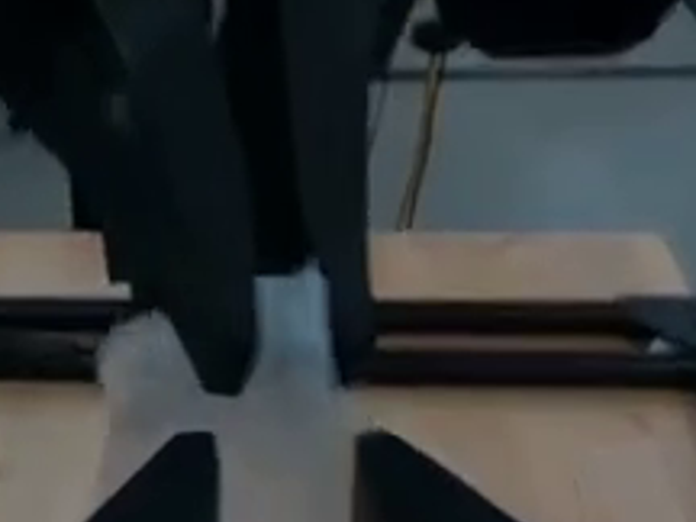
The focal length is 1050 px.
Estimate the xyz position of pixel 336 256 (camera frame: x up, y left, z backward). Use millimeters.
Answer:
(0, 2, -118)

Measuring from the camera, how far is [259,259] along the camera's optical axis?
12.2cm

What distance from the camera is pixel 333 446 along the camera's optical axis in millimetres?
129

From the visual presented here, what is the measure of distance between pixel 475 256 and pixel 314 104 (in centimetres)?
75.5

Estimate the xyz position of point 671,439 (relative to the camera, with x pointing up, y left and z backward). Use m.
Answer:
(-0.118, -0.206, -0.724)

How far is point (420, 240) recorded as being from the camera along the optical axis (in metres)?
0.886

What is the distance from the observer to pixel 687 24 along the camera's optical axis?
3215 millimetres

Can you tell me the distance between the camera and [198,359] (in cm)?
12.4

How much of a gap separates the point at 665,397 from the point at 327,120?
675 mm

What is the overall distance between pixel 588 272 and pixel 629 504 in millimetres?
235

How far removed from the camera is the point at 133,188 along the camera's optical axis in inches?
5.11

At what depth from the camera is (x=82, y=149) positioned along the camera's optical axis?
0.469 ft

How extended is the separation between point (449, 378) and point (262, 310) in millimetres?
638

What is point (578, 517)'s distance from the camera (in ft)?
2.180

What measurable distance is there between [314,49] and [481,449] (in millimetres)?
602

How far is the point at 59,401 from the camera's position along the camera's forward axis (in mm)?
716

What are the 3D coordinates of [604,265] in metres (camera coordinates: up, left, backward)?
(-0.005, -0.196, -0.873)
